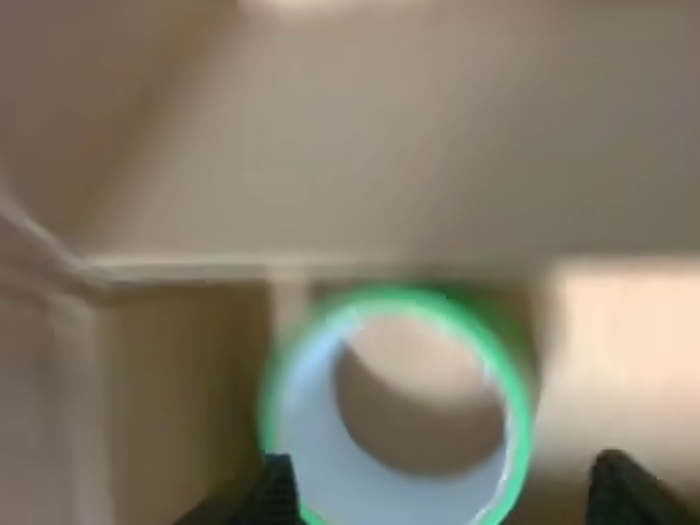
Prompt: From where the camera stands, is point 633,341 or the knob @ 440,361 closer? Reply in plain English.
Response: This image doesn't seem to have a knob in it.

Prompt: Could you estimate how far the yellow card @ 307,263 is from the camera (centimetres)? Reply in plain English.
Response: I'd need a view that shows the yellow card, and this one doesn't.

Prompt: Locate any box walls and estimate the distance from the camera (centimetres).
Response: 168,418, 19.4 cm

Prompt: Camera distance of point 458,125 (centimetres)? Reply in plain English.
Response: The distance between the lens and point 458,125 is 16.8 cm.

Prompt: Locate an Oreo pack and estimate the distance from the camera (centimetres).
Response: I don't see an Oreo pack.

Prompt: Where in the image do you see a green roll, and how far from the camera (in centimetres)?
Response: 399,428, 24.8 cm

